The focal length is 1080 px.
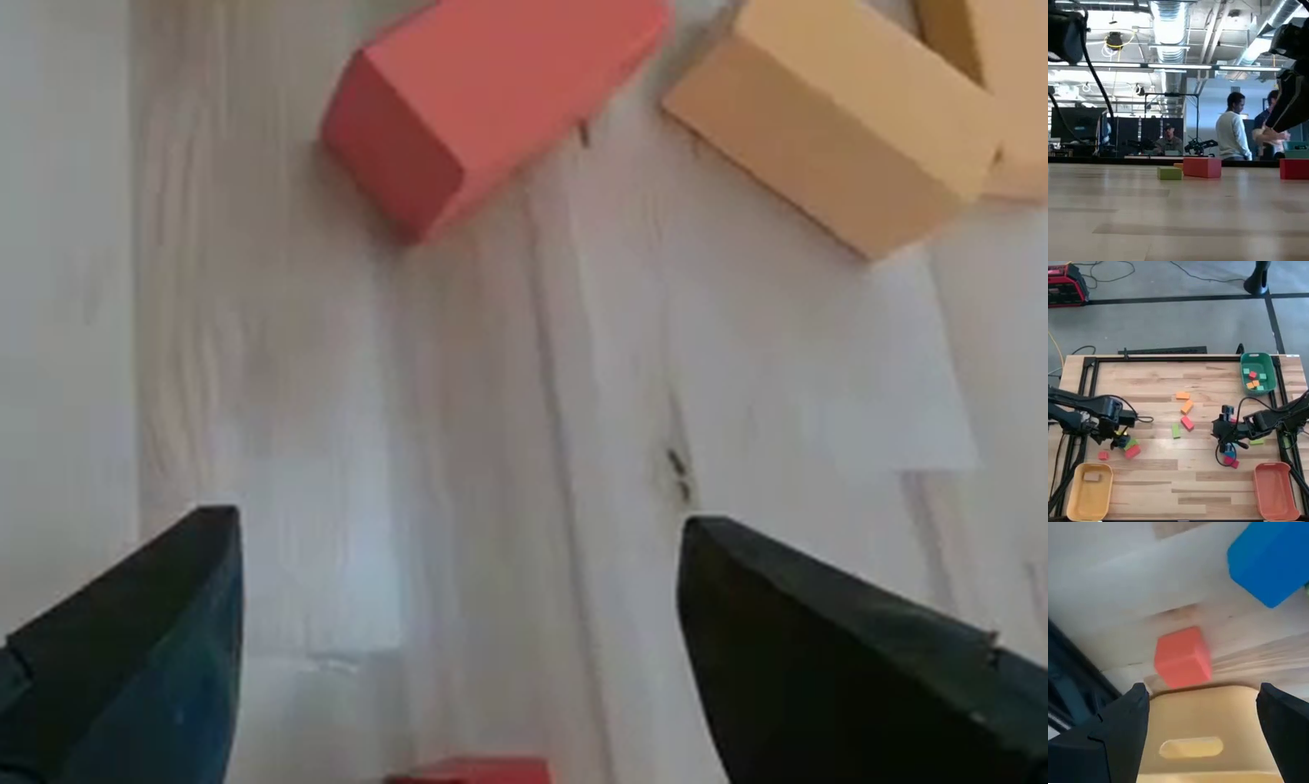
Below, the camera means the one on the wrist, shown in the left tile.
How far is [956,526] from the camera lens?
0.24 metres

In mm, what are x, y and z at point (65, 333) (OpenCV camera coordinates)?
(-78, -10, 174)

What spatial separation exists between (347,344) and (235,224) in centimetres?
3.0

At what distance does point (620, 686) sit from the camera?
19.6cm

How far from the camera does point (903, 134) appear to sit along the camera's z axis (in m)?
0.22

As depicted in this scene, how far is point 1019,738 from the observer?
0.07 meters

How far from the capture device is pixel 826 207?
0.24 metres

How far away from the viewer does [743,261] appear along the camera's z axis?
0.776 feet

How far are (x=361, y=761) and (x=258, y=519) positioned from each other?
0.04 meters

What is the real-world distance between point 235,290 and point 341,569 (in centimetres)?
5.3

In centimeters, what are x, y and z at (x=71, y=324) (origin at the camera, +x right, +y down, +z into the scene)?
(-7.7, -1.2, 17.5)

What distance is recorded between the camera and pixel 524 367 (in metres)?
0.21

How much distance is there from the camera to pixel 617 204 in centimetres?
22.8

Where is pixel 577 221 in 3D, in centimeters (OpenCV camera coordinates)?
(1.0, -3.5, 22.2)

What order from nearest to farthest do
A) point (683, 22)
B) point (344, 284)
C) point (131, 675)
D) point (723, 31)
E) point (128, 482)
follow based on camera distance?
point (131, 675)
point (128, 482)
point (344, 284)
point (723, 31)
point (683, 22)

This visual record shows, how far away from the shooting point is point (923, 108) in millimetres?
228

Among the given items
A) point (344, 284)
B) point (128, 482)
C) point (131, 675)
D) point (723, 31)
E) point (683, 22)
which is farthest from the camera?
point (683, 22)

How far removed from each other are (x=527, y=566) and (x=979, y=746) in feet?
0.43

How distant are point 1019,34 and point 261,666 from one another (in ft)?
0.74

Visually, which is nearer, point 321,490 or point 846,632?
point 846,632

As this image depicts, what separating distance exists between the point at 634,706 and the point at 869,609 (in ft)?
0.38

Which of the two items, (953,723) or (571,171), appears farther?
(571,171)

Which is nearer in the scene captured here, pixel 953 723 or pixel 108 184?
pixel 953 723
